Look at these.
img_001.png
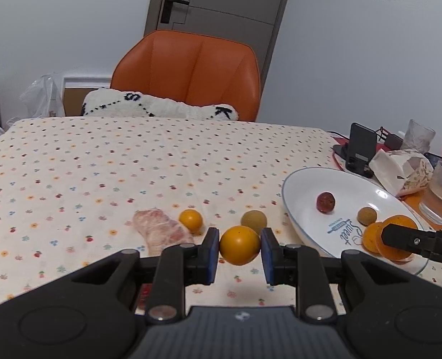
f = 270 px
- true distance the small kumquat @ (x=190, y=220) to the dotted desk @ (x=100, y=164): 16.7 centimeters
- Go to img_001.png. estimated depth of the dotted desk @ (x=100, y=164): 34.0 centimeters
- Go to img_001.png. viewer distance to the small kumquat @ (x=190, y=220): 26.0 centimeters
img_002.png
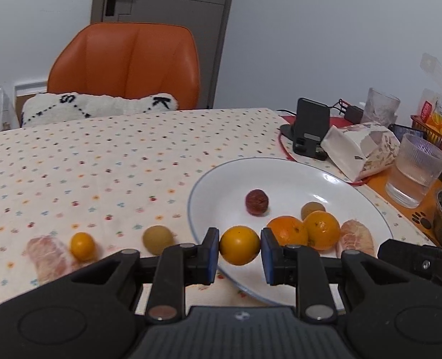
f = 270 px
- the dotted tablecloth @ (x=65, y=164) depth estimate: 31.4 centimeters
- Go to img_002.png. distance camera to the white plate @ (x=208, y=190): 26.6 centimeters
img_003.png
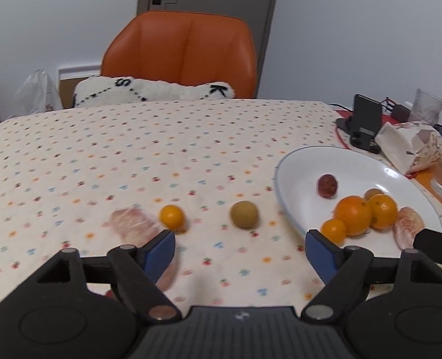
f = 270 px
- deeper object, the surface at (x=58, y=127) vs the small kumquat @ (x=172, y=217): the surface at (x=58, y=127)
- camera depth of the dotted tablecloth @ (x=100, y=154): 32.5 centimeters
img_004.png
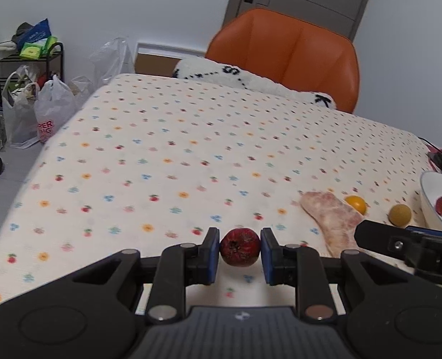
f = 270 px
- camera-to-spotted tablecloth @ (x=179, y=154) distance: 27.3 centimeters
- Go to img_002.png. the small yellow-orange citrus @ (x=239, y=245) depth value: 13.6 centimeters
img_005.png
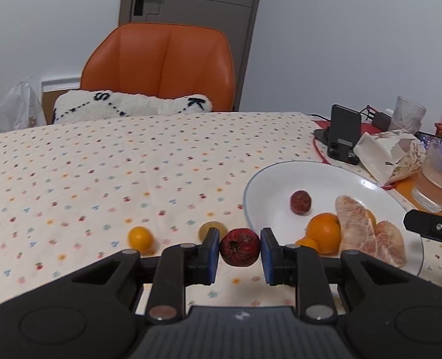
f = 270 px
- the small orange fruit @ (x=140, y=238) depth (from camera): 22.5 centimeters
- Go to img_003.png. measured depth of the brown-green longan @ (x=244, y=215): 24.5 centimeters
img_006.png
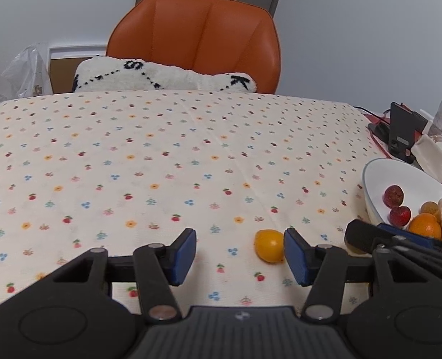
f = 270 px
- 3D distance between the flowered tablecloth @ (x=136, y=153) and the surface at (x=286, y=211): 15.8 centimeters
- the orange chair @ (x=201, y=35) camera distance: 67.8 centimeters
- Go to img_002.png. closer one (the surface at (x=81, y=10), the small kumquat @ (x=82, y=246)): the small kumquat @ (x=82, y=246)
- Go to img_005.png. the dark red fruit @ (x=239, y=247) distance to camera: 13.5 centimeters
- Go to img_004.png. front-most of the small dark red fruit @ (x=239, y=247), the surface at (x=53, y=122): the small dark red fruit @ (x=239, y=247)
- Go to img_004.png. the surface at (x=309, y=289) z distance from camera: 7.1 centimeters
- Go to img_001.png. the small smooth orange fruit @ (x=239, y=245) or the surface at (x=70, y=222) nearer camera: the small smooth orange fruit @ (x=239, y=245)
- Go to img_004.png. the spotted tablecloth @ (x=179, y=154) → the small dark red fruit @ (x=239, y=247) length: 15.8 centimeters
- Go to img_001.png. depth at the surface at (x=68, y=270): 19.5 centimeters
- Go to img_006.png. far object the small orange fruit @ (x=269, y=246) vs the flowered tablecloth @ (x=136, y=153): the flowered tablecloth
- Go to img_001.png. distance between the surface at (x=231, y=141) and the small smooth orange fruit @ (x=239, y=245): 35.7 centimeters
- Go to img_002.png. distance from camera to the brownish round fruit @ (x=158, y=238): 21.9 centimeters
